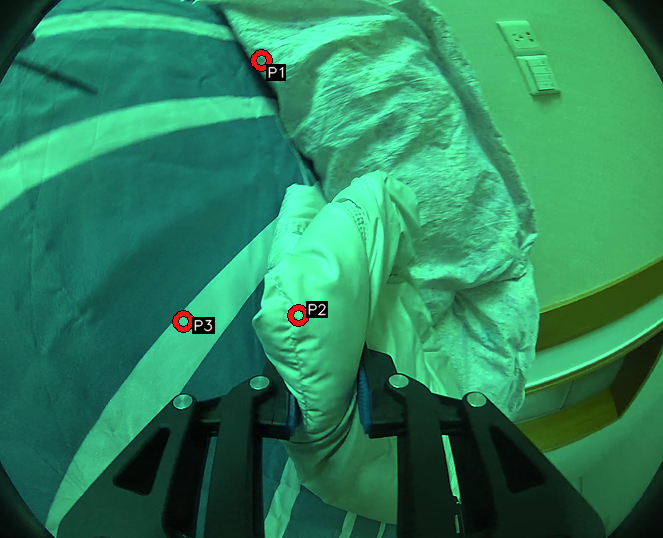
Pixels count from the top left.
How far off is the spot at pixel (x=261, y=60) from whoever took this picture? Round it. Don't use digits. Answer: Twenty-one centimetres.
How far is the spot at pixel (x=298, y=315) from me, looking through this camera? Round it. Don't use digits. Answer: Eight centimetres.
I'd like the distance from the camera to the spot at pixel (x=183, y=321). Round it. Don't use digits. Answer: Twelve centimetres.
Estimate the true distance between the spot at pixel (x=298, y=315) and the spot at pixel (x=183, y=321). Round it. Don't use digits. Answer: Eight centimetres.
